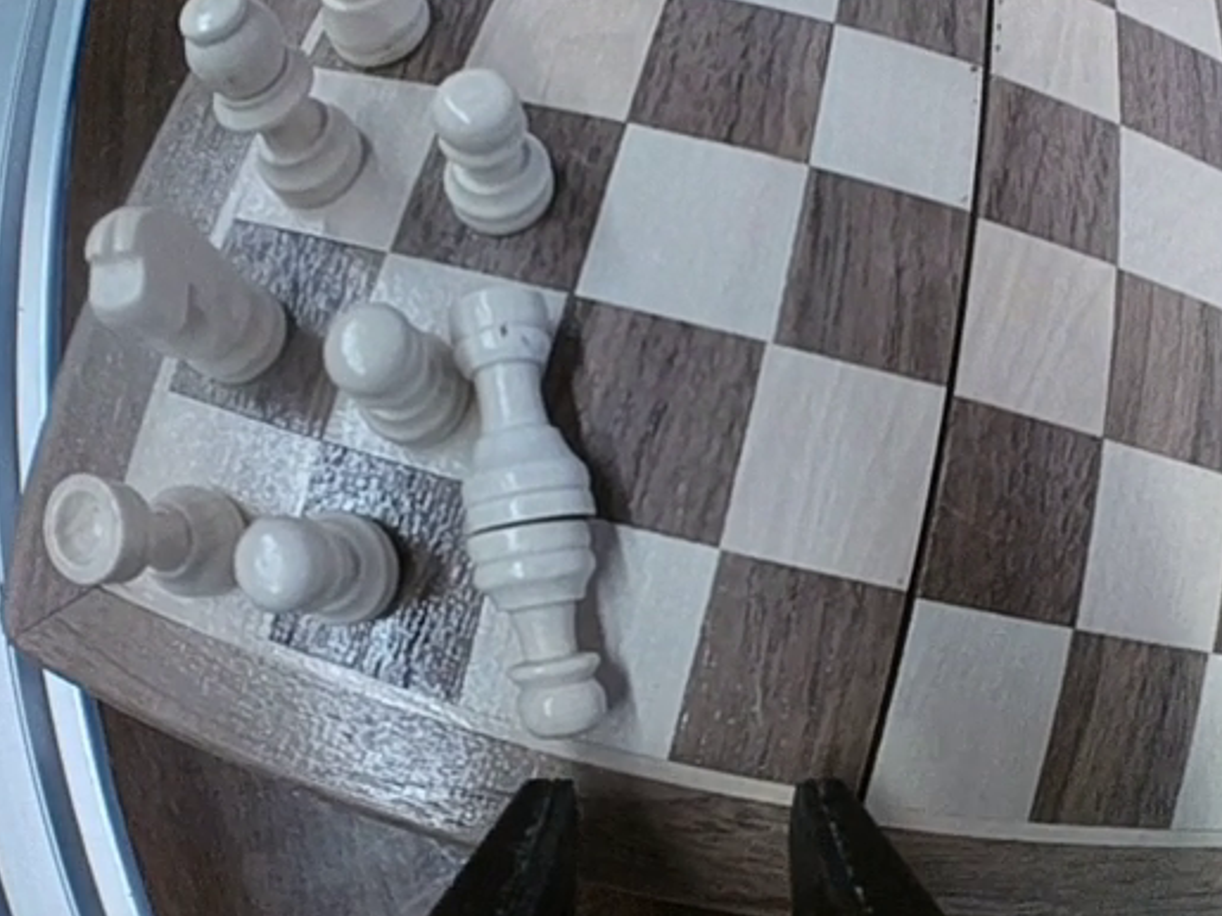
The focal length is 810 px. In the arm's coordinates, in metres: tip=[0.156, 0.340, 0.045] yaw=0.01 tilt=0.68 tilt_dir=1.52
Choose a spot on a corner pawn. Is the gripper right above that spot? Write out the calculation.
Corner pawn: at (499, 172)
Going straight down, the gripper lands at: (680, 803)
Offset right in the image ≈ -0.024 m
Offset up in the image ≈ 0.086 m
Image right, in the arm's axes = (cos(yaw), sin(yaw)) = (cos(0.01), sin(0.01)) = (1.000, 0.010)
Image up, in the arm's axes = (-sin(yaw), cos(yaw)) = (-0.010, 1.000)
Move = offset right × image right + offset up × image up = -0.024 × (1.000, 0.010) + 0.086 × (-0.010, 1.000) = (-0.025, 0.086) m
New position = tip + move = (0.156, 0.340) + (-0.025, 0.086) = (0.131, 0.426) m
Length of the move = √((-0.025)² + 0.086²) = 0.090 m
Lined up (within 0.02 m)? 0.090 ≥ 0.02, so no
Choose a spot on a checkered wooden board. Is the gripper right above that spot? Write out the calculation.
Checkered wooden board: at (1159, 651)
Going straight down, the gripper lands at: (680, 803)
Offset right in the image ≈ 0.077 m
Offset up in the image ≈ 0.015 m
Image right, in the arm's axes = (cos(yaw), sin(yaw)) = (cos(0.01), sin(0.01)) = (1.000, 0.010)
Image up, in the arm's axes = (-sin(yaw), cos(yaw)) = (-0.010, 1.000)
Move = offset right × image right + offset up × image up = 0.077 × (1.000, 0.010) + 0.015 × (-0.010, 1.000) = (0.077, 0.016) m
New position = tip + move = (0.156, 0.340) + (0.077, 0.016) = (0.233, 0.356) m
Length of the move = √(0.077² + 0.016²) = 0.079 m
Lined up (within 0.02 m)? 0.079 ≥ 0.02, so no
